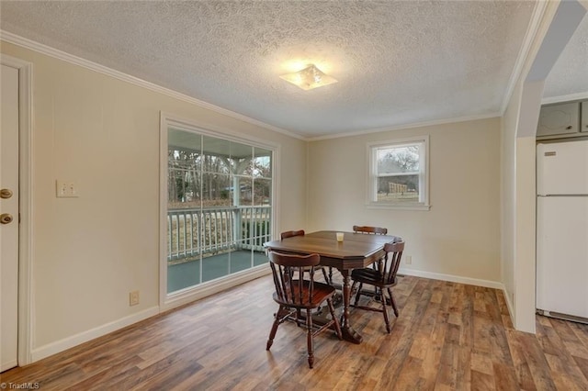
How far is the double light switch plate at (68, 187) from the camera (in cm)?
218.0
